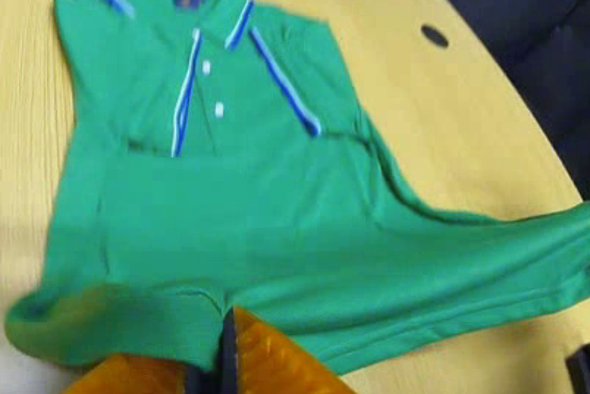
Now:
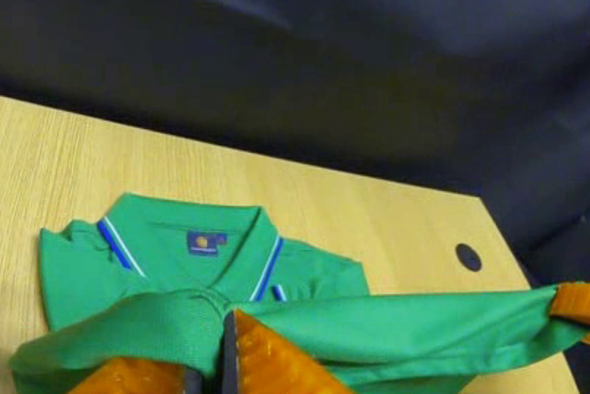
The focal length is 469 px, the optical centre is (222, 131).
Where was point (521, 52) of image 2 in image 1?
out of view
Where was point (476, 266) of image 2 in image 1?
[442, 44]
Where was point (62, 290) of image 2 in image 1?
[79, 32]
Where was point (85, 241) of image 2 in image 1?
[91, 2]
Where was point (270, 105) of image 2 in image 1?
out of view
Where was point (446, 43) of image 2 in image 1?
out of view
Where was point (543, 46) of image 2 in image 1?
out of view
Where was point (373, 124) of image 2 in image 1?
out of view
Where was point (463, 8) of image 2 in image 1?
out of view
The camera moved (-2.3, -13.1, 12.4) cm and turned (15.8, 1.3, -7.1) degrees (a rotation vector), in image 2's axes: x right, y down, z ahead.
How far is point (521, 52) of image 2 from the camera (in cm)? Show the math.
Match in image 1: out of view, so can't triangulate
Estimated depth ~ 47.2 cm
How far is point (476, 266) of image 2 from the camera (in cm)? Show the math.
Match in image 1: (442, 44)
Lens distortion: too large to triangulate
Estimated depth ~ 52.9 cm
